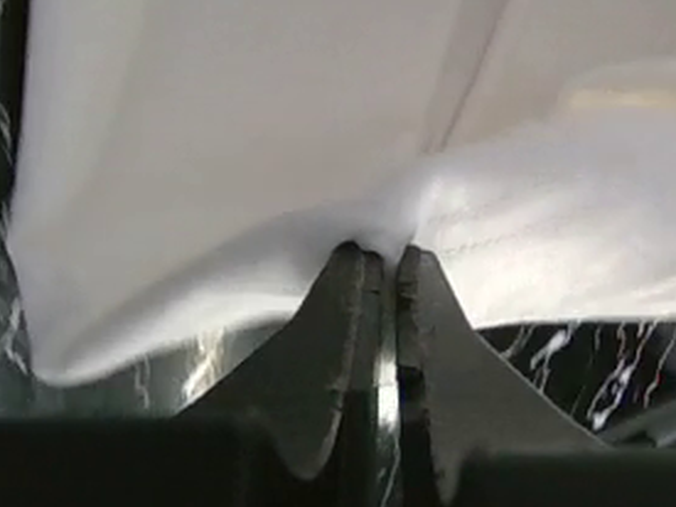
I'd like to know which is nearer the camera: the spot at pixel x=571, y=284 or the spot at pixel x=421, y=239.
The spot at pixel x=421, y=239

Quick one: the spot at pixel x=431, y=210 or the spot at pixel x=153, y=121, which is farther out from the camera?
The spot at pixel x=153, y=121

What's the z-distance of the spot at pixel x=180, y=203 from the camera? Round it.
Approximately 10 inches

